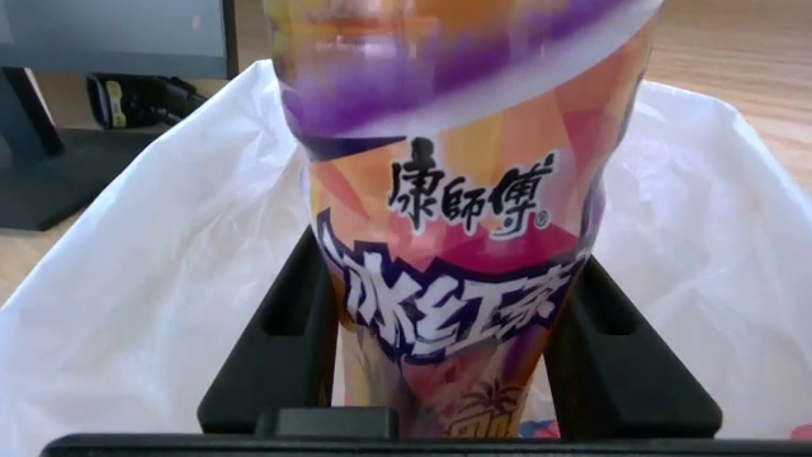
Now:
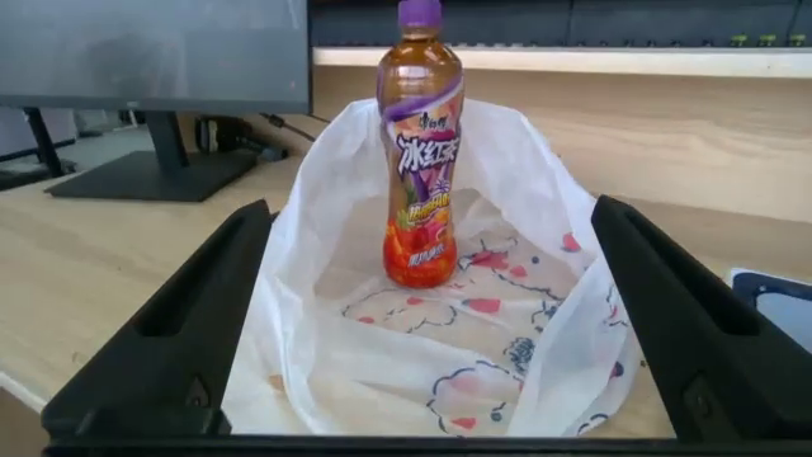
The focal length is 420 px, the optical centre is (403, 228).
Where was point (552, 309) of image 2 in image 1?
out of view
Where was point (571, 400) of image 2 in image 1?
out of view
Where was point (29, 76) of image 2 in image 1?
out of view
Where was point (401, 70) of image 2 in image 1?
out of view
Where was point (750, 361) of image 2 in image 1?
on the gripper
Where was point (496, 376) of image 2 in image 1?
out of view
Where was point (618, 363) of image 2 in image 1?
out of view
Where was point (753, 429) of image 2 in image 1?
on the gripper
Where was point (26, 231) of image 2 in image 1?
out of view
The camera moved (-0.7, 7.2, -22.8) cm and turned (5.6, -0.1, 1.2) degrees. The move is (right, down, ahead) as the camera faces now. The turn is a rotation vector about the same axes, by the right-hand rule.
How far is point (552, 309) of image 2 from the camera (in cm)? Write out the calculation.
In image 1: out of view, so can't triangulate
Estimated depth ≈ 33.9 cm
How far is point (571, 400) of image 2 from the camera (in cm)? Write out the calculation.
In image 1: out of view, so can't triangulate
Estimated depth ≈ 23.9 cm
